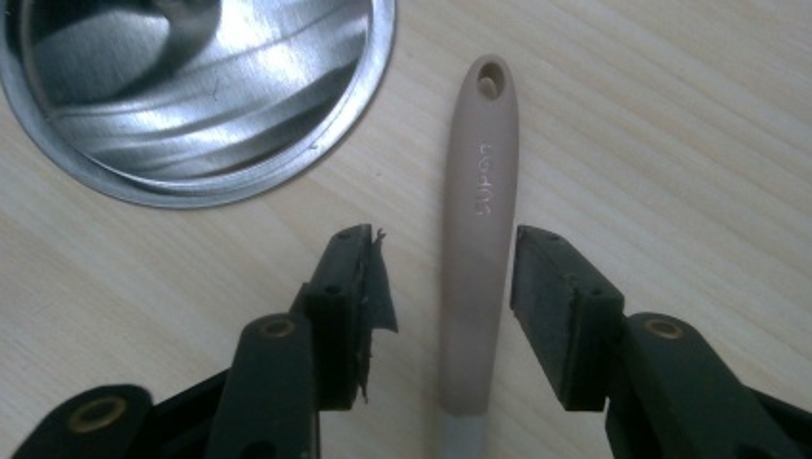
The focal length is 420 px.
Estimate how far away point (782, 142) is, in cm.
15.1
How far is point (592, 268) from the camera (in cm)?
7.9
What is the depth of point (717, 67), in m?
0.155
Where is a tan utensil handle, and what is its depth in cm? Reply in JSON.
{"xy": [483, 148], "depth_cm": 13.6}
